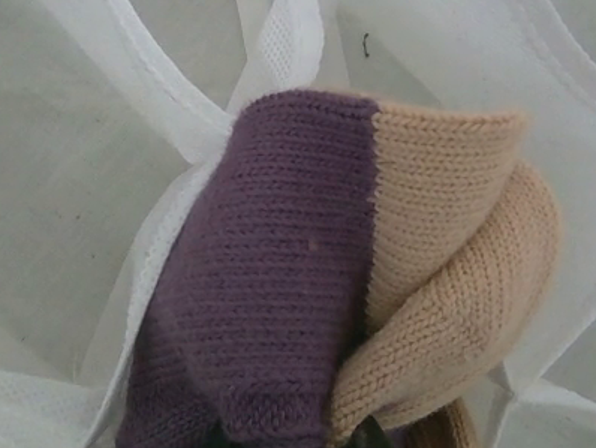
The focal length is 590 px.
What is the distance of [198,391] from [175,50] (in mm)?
111

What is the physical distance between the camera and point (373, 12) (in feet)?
0.56

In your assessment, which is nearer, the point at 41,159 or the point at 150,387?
the point at 150,387

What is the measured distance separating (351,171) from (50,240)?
4.02 inches

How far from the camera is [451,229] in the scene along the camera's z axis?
0.08m

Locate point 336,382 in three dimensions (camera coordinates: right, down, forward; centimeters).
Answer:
(0.5, 2.2, 8.2)

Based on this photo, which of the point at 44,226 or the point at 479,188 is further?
the point at 44,226

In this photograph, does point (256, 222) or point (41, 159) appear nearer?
point (256, 222)

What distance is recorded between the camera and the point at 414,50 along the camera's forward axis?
173mm

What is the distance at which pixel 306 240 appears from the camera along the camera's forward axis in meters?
0.08

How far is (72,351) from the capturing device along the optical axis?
0.493 ft

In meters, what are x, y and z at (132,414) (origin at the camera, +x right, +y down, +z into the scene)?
(-0.027, 0.031, 0.093)

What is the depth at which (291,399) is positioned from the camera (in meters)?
0.08

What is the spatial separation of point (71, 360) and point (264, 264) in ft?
0.31

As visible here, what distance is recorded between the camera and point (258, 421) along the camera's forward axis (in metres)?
0.07

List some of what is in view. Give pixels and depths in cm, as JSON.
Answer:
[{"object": "tan sock", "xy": [307, 297], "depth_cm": 7.9}]

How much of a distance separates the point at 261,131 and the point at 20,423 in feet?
0.22

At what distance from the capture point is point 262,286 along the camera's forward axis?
3.09 inches
